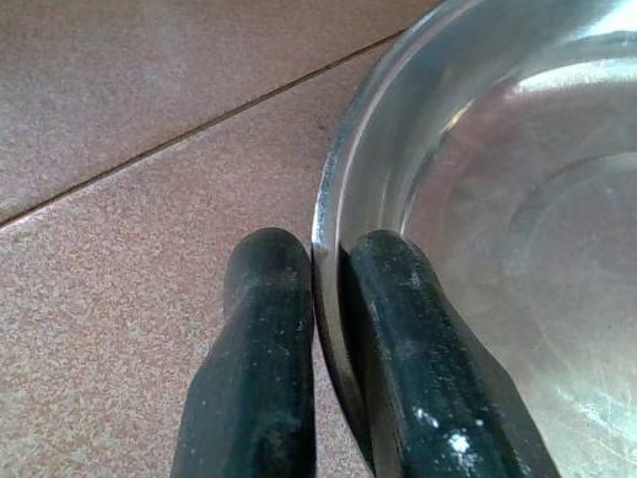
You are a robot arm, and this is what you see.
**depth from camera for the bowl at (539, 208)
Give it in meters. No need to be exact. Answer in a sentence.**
The camera is separated from the bowl at (539, 208) by 0.14 meters.

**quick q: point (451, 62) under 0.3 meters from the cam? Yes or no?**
Yes.

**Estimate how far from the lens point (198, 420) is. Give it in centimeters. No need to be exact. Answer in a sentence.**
Along the camera's viewing axis, point (198, 420) is 6 centimeters out.

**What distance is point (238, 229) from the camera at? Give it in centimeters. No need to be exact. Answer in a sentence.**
The z-distance from the camera to point (238, 229) is 13 centimeters.

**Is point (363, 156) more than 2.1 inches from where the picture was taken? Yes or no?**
Yes.

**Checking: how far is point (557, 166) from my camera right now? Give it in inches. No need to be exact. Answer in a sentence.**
Measured from the camera, point (557, 166) is 6 inches away.

